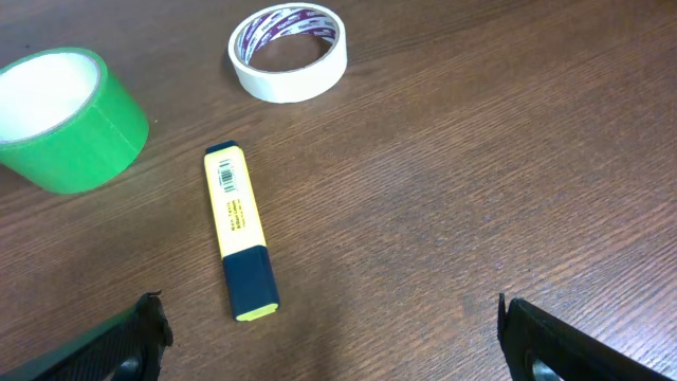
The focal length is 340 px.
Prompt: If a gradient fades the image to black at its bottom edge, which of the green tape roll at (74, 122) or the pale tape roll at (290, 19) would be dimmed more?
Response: the green tape roll

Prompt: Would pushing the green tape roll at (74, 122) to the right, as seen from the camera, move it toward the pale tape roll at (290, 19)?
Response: yes

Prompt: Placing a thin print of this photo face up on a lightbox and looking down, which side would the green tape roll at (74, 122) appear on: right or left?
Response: left

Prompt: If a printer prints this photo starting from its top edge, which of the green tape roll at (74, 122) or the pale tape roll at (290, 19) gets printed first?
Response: the pale tape roll

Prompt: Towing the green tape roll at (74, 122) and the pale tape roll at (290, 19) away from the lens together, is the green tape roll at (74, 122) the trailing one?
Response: yes

